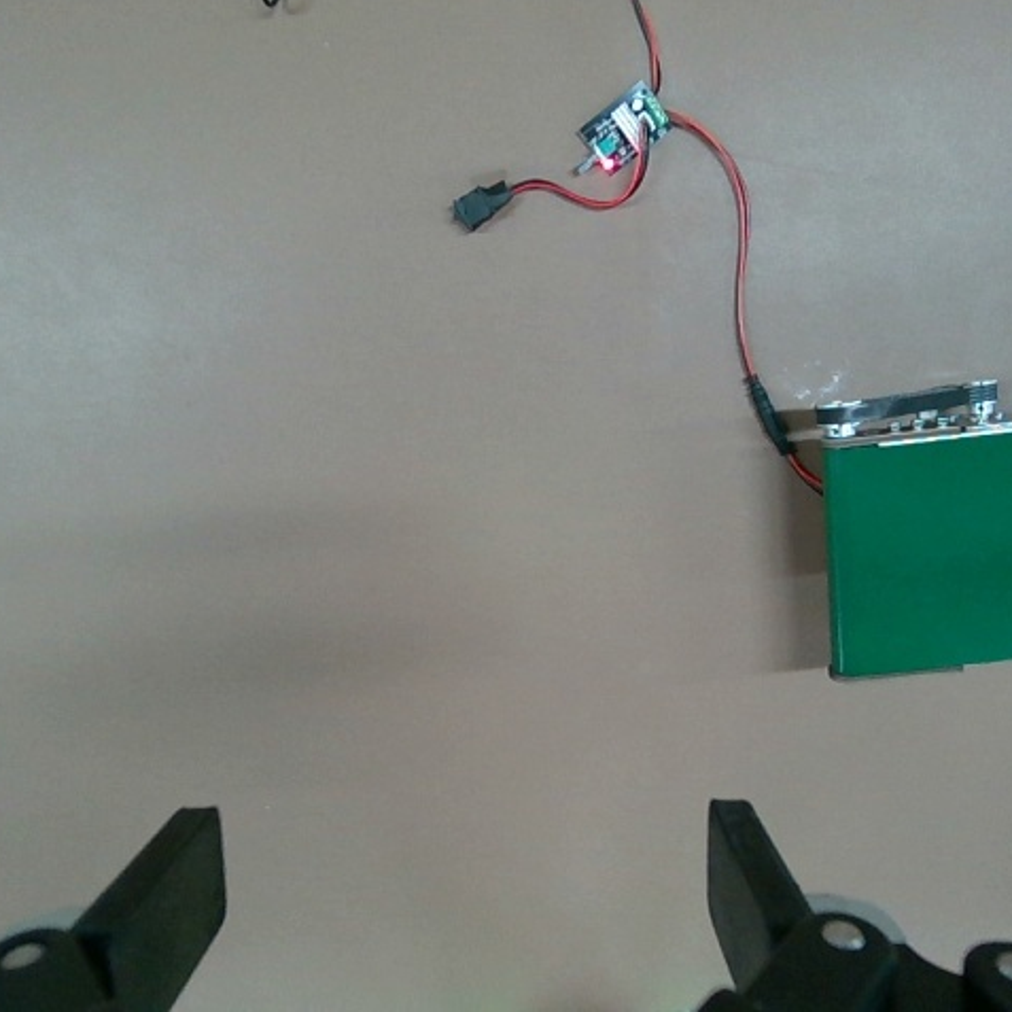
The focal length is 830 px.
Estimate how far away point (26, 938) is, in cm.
10.6
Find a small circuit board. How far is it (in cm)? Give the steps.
Location: (612, 136)
Edges: (584, 159), (659, 103)
Size in the image = sqrt((659 - 584)^2 + (159 - 103)^2) = 94 px
Physical size ≈ 5.7 cm
Distance from the camera = focal length * physical size / size in the image = 830 * 5.7 / 94 = 50.3 cm
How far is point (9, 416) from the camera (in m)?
0.572
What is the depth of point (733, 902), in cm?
13.1
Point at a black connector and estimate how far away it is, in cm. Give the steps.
Location: (476, 206)
Edges: (457, 220), (506, 187)
Size in the image = sqrt((506 - 457)^2 + (220 - 187)^2) = 59 px
Physical size ≈ 3.8 cm
Distance from the camera = focal length * physical size / size in the image = 830 * 3.8 / 59 = 53.5 cm
